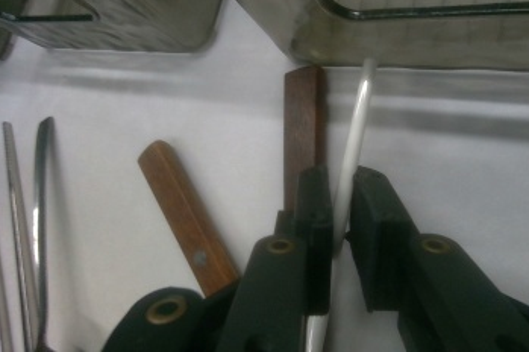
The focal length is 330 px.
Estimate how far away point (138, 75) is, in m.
0.18
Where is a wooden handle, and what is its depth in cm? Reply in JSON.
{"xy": [169, 182], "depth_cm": 14.0}
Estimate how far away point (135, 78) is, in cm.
17.9
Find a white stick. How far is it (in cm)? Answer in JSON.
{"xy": [317, 323], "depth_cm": 10.7}
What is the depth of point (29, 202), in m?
0.19
